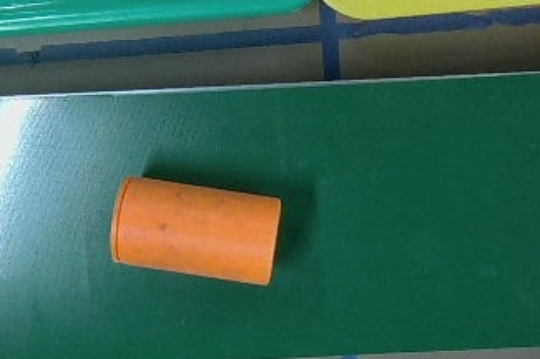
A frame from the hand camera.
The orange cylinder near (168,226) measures 0.044 metres across.
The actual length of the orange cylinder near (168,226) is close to 0.082 metres.
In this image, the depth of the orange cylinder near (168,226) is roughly 0.387 metres.
